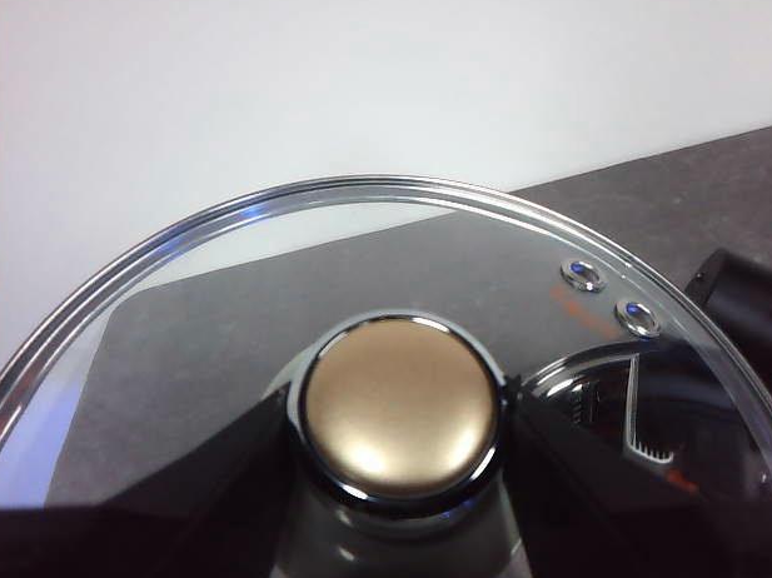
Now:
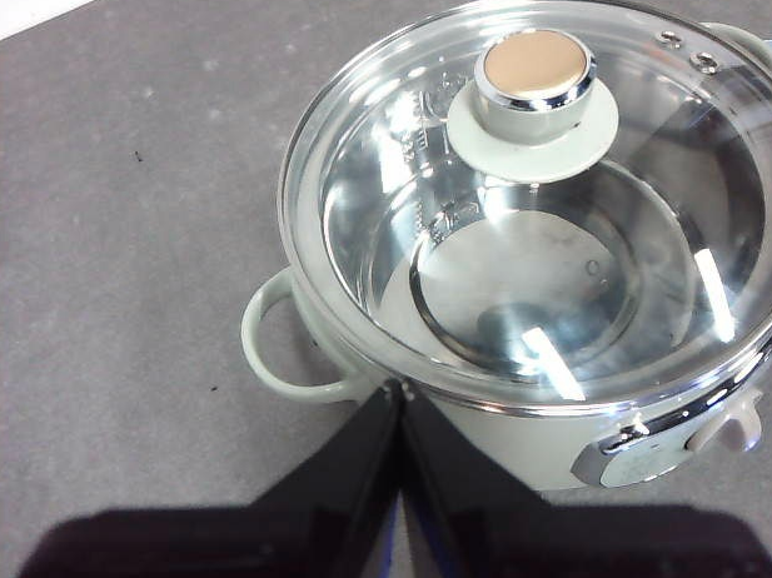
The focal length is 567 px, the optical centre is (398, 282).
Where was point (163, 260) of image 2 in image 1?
hidden
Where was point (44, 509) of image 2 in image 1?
out of view
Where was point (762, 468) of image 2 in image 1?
out of view
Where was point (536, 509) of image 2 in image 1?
on the gripper
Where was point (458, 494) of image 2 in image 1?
on the gripper
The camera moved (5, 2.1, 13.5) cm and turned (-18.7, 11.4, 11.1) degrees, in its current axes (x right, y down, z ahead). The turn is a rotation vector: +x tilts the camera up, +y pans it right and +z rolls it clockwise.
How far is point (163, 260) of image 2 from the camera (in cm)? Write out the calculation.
Same point in image 1: hidden, so can't triangulate
Estimated depth ≈ 44.6 cm
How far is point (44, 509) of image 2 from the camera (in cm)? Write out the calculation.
Same point in image 1: out of view, so can't triangulate
Estimated depth ≈ 35.6 cm
